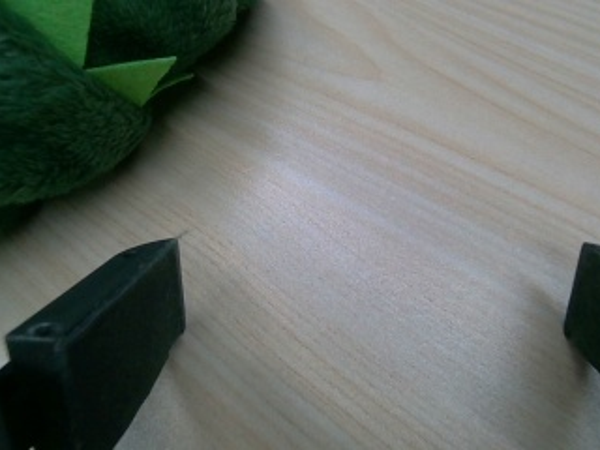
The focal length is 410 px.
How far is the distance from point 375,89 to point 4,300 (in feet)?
0.394

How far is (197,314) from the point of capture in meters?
0.102

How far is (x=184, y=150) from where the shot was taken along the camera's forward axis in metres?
0.126

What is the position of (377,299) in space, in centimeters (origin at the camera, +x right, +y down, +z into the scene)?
(1.9, 1.8, 10.0)

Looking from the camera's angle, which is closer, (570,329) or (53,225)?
(570,329)

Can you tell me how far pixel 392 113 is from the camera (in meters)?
0.127

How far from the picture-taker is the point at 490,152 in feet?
0.385

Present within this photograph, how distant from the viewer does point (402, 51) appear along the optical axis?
0.139 m

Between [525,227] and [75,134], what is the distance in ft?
0.381

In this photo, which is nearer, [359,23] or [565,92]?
[565,92]

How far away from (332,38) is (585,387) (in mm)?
130

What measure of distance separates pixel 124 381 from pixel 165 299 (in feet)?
0.054

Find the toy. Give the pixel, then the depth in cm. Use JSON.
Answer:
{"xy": [21, 120], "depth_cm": 9.2}

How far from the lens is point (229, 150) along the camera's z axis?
0.124 meters

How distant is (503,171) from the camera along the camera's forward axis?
0.374ft

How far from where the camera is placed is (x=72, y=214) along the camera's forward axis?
11.9cm

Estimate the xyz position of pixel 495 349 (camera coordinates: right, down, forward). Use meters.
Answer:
(0.046, 0.029, 0.092)
